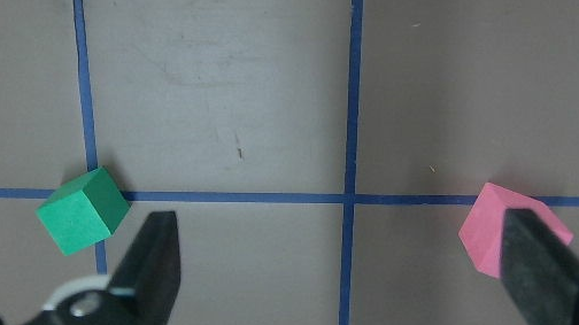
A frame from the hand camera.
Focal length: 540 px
**Question:** To bring the green cube near 83,211 horizontally closer to the pink foam cube near 481,231, is moving it rightward in the image the wrong way?
**Answer:** No

**Question:** Suppose the photo fades out column by column, beginning on the right. Is the pink foam cube near 481,231 gone before the middle of the picture?
**Answer:** Yes

